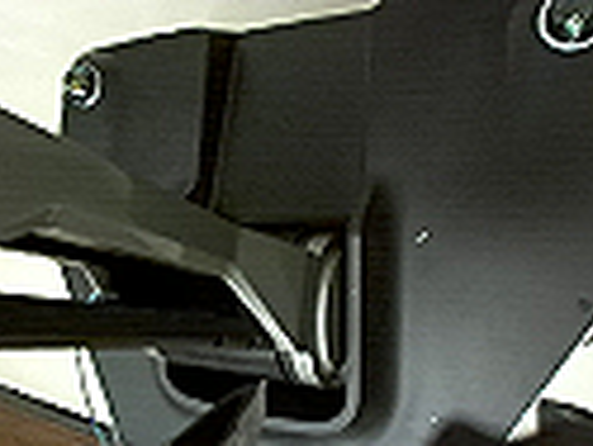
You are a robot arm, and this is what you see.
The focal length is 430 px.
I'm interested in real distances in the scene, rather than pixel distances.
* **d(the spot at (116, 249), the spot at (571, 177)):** 33.3 cm
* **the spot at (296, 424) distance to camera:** 36.3 cm
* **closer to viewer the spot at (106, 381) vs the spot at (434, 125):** the spot at (434, 125)
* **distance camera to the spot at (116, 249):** 22.0 cm
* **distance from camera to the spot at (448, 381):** 34.7 cm
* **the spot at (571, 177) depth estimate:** 32.9 cm
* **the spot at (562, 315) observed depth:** 32.3 cm
